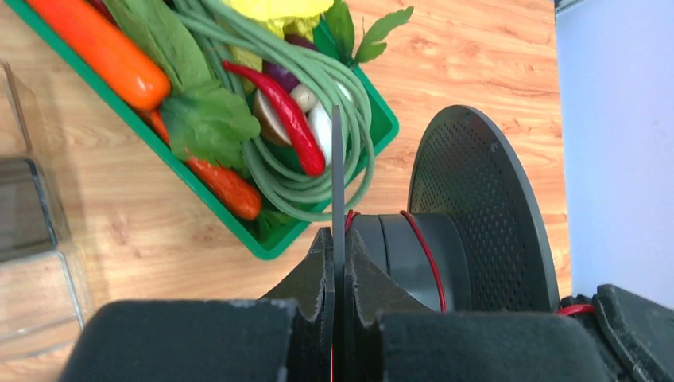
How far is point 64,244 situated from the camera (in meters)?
0.30

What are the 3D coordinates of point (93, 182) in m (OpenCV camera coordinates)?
(-0.259, -0.012, 0.353)

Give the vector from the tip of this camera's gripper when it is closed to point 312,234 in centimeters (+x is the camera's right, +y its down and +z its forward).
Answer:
(-3.9, 3.6, 30.7)

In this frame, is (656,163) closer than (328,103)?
No

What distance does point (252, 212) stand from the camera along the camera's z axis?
37.5cm

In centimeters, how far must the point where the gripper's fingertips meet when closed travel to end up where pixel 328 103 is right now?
24.6

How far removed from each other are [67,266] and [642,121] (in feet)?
2.94

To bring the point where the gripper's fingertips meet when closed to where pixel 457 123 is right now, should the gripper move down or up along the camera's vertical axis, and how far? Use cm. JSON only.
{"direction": "up", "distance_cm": 5.1}

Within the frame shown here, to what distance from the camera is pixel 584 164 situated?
0.73 m

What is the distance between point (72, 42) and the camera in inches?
11.56

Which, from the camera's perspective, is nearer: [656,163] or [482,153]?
[482,153]

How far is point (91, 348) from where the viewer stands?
3.1cm

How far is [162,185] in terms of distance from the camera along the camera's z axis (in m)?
0.38

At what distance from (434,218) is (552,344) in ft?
0.47

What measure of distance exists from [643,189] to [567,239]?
6.29 inches

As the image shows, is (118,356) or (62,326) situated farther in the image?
(62,326)

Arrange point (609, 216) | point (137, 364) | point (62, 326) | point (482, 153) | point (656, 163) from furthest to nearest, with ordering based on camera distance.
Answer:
1. point (609, 216)
2. point (656, 163)
3. point (62, 326)
4. point (482, 153)
5. point (137, 364)

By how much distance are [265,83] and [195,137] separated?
0.297 feet

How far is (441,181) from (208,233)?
307 millimetres

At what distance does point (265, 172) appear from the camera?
392mm

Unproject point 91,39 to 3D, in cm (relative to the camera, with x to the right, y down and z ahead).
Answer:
(-21.8, -13.4, 29.3)

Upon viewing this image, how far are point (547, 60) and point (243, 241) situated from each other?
0.70 m

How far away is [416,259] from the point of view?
158mm

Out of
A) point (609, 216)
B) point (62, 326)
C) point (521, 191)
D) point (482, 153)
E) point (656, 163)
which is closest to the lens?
point (521, 191)

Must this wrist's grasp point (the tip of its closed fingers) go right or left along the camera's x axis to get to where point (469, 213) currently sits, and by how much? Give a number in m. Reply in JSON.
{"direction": "right", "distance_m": 0.058}

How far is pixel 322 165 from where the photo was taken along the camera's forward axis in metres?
0.40

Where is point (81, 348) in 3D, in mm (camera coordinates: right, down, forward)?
(-24, 14, 31)
